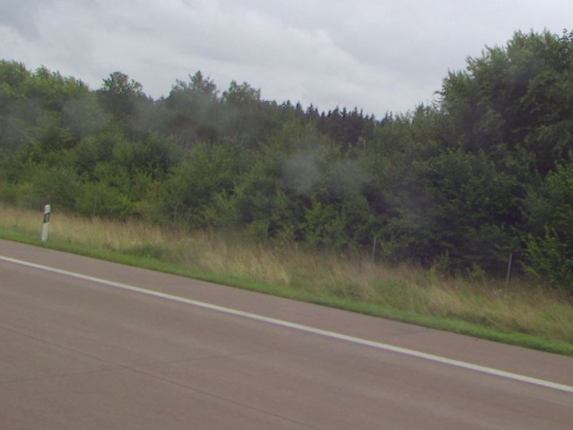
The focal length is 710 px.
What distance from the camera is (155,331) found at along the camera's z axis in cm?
864

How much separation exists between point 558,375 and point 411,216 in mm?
18921

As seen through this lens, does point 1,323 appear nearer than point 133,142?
Yes

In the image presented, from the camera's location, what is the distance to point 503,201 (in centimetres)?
2682

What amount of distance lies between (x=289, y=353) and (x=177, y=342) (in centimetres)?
126

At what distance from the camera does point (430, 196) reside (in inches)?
1153

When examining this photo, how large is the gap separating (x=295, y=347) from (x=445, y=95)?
1041 inches

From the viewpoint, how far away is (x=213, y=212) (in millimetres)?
34115

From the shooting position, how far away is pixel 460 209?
2715cm

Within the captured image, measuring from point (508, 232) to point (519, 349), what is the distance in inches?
670

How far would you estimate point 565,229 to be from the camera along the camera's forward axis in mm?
24218

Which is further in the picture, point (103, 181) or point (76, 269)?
point (103, 181)

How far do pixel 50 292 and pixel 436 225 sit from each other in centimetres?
1916

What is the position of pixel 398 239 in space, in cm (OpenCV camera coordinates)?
(476, 97, 2944)

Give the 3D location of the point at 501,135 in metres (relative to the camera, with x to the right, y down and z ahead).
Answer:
(8.85, -3.14, 28.49)

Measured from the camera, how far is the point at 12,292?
1042 cm

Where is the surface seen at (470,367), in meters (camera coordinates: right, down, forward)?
(2.32, 1.85, 8.67)

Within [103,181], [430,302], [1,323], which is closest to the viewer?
[1,323]

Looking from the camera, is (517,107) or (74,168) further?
(74,168)

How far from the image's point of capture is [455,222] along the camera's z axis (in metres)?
26.7

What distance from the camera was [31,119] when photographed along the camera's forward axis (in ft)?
182

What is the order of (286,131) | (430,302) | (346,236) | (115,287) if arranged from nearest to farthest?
1. (115,287)
2. (430,302)
3. (346,236)
4. (286,131)

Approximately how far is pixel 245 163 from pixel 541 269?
18.6 m
